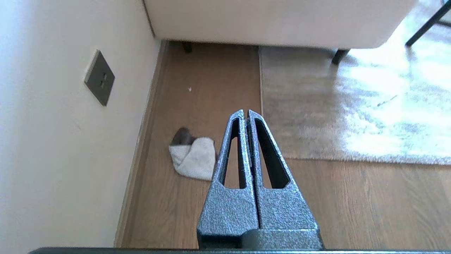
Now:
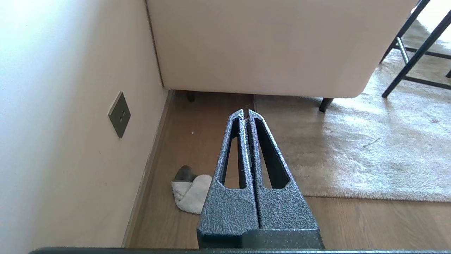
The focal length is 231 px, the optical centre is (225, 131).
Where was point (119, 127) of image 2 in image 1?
[101, 93]
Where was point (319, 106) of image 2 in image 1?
[332, 58]
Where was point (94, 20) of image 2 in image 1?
out of view
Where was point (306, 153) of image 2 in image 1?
[314, 113]
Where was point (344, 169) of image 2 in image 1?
[354, 130]
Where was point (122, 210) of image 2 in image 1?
[116, 181]
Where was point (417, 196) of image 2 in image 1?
[428, 160]
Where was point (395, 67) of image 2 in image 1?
[426, 7]
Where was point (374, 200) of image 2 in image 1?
[382, 163]
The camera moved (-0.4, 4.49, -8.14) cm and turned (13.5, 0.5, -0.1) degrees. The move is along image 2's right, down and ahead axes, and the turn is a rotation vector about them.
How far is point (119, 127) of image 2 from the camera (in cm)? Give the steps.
Match in image 1: (101, 93)
Lens distortion: small
With the camera's turn undone = (101, 93) rotated by (-13.5, -0.5, 0.1) degrees = (100, 148)
Disparity in y = 148 − 127 = 21 px
Pixels from centre = 148 − 131 = 17 px
Depth = (focal length × move down − pixels from centre × move ahead) ÷ disparity = (231 × 4.49 − 17 × (-8.14)) ÷ 21 = (1037.19 − (-138.38)) ÷ 21 = 1175.57 ÷ 21 = 56.0 cm
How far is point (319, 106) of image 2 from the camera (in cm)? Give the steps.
Match in image 1: (332, 58)
Lens distortion: small
With the camera's turn undone = (332, 58) rotated by (-13.5, -0.5, 0.1) degrees = (325, 115)
Disparity in y = 115 − 106 = 9 px, too small to triangulate
Estimated depth ≈ 113.4 cm
